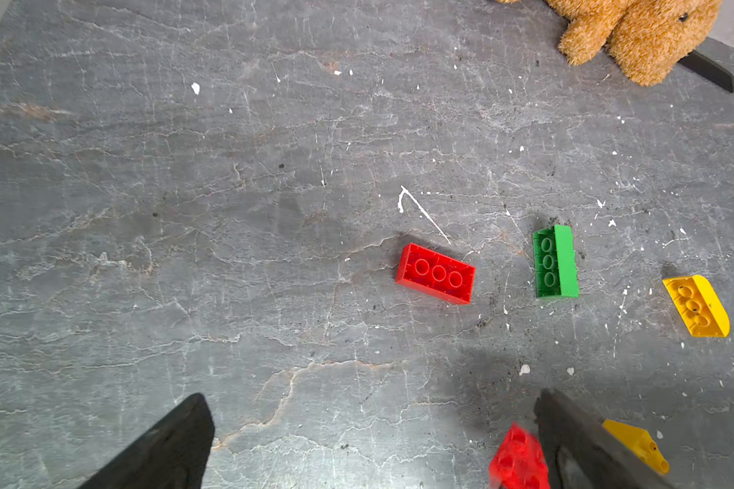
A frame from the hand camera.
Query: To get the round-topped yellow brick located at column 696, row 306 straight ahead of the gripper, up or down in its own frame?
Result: Down.
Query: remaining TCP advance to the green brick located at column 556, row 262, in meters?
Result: 0.206 meters.
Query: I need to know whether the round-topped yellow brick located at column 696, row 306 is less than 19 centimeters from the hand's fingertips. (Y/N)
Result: N.
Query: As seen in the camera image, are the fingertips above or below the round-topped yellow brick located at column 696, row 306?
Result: Below.
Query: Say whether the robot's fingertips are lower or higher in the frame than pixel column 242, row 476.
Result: Higher.
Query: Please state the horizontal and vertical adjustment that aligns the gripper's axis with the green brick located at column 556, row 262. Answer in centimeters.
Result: Right 17.2 centimeters; down 8.3 centimeters.
